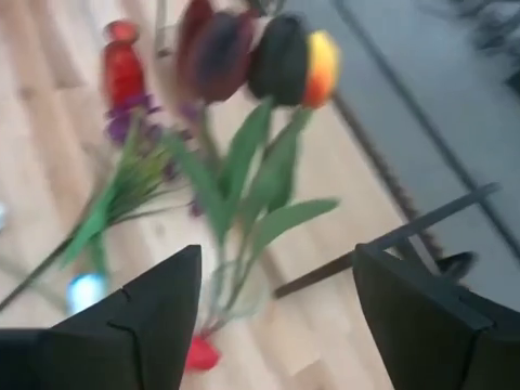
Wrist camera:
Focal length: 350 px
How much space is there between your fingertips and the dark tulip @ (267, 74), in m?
0.088
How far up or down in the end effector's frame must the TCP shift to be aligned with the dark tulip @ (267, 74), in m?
up: 0.052
